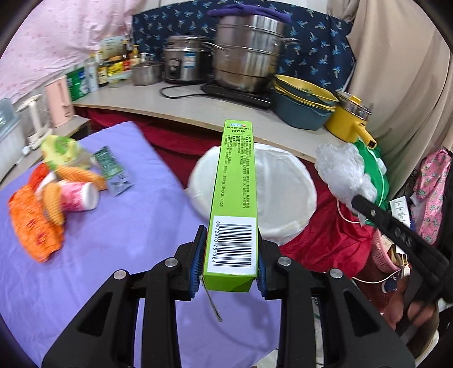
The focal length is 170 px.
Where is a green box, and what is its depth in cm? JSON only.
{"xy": [232, 245], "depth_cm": 8.6}
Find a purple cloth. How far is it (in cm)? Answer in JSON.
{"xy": [139, 228], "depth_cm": 26.3}
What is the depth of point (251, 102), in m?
0.587
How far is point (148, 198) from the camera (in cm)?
30.8
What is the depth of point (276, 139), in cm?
45.4
